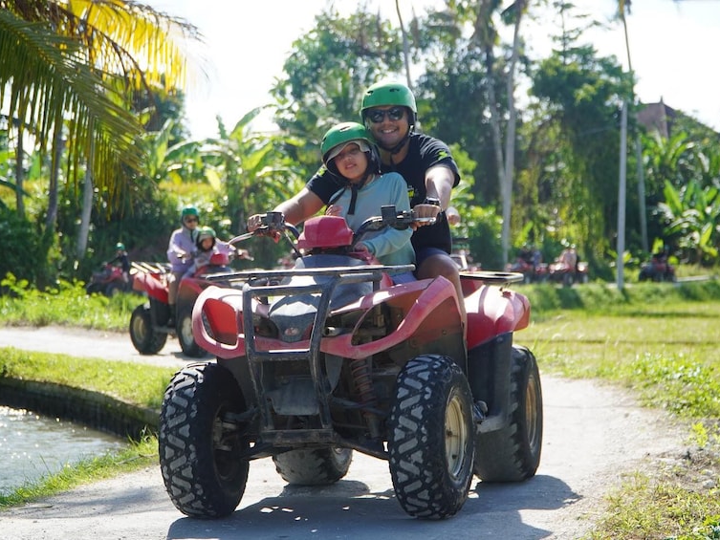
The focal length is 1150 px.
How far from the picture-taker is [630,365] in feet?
39.7

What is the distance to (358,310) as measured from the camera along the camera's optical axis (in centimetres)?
533

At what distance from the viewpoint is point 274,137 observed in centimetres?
3070

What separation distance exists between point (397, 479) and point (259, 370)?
78 centimetres

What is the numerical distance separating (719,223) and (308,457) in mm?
35626

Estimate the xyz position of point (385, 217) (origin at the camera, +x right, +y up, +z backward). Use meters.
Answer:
(0.13, 0.26, -5.58)

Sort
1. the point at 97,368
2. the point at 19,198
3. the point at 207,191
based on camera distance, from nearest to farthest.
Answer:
the point at 97,368
the point at 19,198
the point at 207,191

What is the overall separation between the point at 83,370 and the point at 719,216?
3101 cm

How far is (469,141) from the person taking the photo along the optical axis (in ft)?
176

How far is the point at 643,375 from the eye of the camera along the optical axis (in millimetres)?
11198

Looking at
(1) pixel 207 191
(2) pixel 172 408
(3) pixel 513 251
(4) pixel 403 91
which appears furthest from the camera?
(3) pixel 513 251

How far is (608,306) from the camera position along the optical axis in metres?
29.3

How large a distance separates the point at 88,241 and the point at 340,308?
1052 inches

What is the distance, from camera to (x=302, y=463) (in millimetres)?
6578

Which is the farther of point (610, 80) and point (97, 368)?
point (610, 80)

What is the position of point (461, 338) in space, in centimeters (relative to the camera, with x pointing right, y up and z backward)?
(52, -35, -587)

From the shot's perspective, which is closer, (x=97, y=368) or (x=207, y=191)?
(x=97, y=368)

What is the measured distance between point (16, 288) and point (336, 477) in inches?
717

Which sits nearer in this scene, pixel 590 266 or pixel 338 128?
pixel 338 128

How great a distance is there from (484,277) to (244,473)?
183 cm

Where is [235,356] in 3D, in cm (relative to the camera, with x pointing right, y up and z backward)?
(-58, -40, -532)

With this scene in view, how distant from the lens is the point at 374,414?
536 centimetres

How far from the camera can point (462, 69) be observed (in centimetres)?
5392
